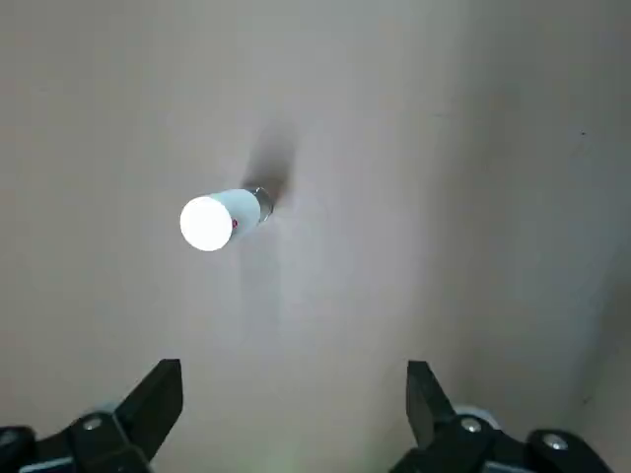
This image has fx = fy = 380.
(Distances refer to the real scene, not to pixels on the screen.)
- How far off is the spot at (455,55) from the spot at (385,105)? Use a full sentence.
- The actual distance between the spot at (385,105) and the spot at (455,55) is close to 11.0 cm.
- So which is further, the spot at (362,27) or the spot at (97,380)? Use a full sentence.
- Depth comparison of the spot at (362,27) and the spot at (97,380): the farther is the spot at (97,380).
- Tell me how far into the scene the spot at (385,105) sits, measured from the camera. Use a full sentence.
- The depth of the spot at (385,105) is 53.1 cm.
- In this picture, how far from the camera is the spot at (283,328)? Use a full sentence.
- Seen from the camera, the spot at (283,328) lies at a depth of 61.8 cm.
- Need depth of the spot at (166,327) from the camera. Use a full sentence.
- The depth of the spot at (166,327) is 64.4 cm.
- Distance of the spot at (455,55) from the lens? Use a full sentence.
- From where the picture was taken, the spot at (455,55) is about 50.8 cm away.
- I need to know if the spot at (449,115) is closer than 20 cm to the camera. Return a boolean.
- False
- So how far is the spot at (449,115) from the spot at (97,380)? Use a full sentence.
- distance from the spot at (449,115) to the spot at (97,380) is roughly 73.3 cm
